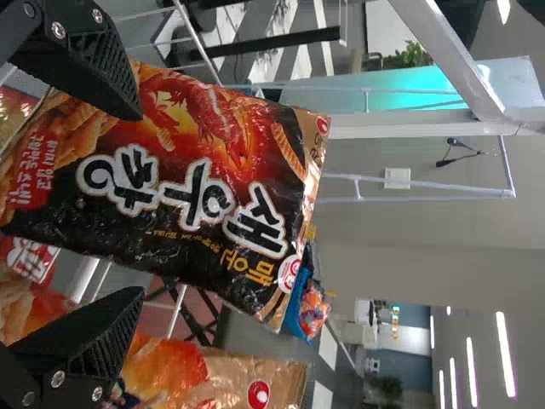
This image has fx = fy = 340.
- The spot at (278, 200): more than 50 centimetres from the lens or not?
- No
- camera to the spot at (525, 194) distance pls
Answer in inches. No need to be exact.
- About 54 inches
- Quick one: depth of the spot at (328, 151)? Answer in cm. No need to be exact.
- About 183 centimetres
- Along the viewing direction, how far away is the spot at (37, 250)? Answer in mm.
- About 248 millimetres
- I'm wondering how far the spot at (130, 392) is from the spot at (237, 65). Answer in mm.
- About 2756 millimetres
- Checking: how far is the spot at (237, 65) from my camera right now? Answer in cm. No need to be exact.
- About 264 centimetres
